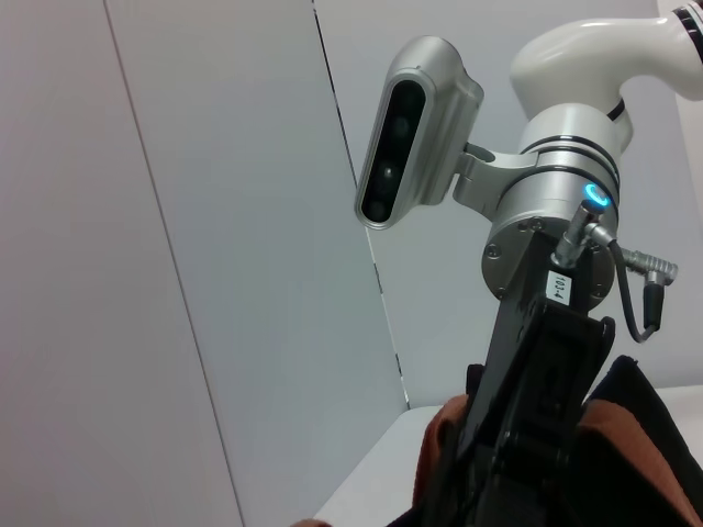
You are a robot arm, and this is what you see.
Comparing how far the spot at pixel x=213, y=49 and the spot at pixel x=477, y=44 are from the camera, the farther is the spot at pixel x=477, y=44.
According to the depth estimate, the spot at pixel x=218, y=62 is 68.4 centimeters from the camera.
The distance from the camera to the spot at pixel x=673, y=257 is 79.3 centimeters.
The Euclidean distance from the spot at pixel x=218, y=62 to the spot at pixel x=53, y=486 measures 43.2 centimeters.
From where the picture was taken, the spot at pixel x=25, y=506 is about 42.6 centimeters away.
